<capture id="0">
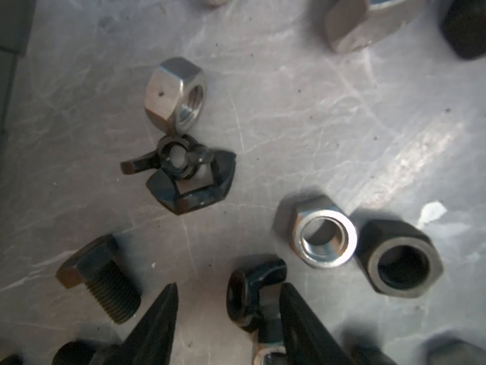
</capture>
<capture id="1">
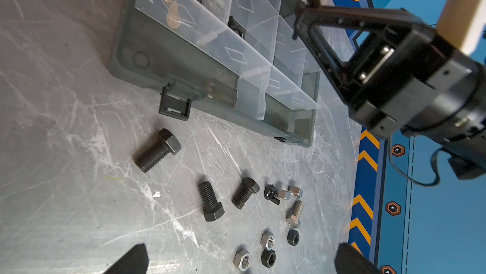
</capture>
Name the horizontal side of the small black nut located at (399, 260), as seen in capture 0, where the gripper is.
left

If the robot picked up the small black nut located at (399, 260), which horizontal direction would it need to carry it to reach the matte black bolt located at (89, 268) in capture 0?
left

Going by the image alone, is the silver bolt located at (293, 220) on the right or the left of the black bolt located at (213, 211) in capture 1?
right

